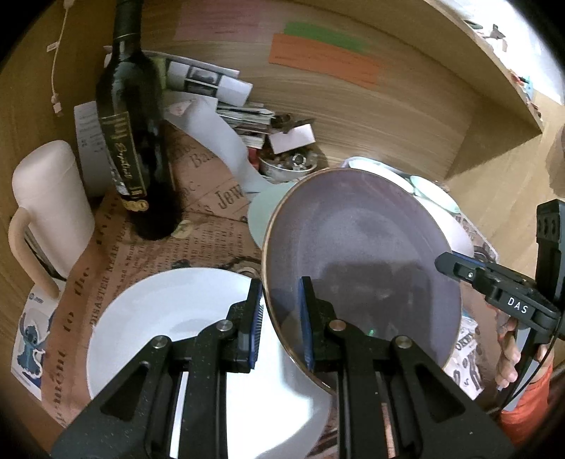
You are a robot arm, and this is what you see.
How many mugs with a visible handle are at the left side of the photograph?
There is one mug.

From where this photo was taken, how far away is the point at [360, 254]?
174 millimeters

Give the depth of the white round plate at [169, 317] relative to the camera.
164 millimeters

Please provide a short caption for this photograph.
Round dishes on a cluttered surface

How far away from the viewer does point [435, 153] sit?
431 millimeters

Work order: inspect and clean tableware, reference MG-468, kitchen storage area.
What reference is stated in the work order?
MG-468

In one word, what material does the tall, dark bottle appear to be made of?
Glass

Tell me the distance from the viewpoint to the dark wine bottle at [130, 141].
152 millimeters

